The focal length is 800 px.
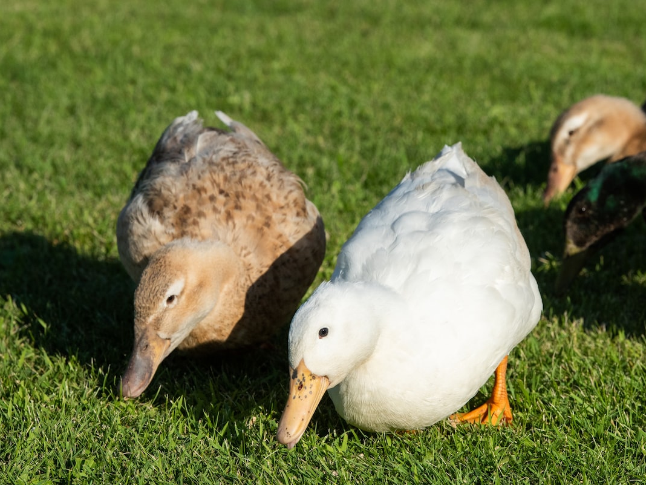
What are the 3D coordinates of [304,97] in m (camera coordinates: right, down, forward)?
(-0.19, -1.46, 8.02)

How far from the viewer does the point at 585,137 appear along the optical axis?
628 cm

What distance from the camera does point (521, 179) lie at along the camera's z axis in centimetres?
653

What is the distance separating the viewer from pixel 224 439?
340 cm

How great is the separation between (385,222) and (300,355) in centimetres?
96

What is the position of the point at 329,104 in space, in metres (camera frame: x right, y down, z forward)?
(0.06, -1.37, 7.91)

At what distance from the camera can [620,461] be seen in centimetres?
327

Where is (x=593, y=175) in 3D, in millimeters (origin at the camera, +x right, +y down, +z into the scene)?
(2306, -572, 6824)

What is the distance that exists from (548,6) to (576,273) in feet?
25.0

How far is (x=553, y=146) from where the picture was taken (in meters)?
6.20

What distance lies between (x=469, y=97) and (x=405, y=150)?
1.71 metres

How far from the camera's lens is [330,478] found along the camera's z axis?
10.4 ft

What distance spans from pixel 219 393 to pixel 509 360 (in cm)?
149

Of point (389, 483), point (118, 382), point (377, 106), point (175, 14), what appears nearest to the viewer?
point (389, 483)

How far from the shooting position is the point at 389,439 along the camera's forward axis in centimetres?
337

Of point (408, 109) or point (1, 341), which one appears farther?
point (408, 109)

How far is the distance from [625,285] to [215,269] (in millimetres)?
2691

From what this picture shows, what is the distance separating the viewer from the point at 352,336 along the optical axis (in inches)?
113

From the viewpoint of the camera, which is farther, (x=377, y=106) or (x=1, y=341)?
(x=377, y=106)

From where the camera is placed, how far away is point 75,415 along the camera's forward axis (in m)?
3.55

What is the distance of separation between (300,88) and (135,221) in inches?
178

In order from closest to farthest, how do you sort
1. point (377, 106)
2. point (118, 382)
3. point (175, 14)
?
1. point (118, 382)
2. point (377, 106)
3. point (175, 14)

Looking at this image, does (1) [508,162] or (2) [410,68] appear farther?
(2) [410,68]
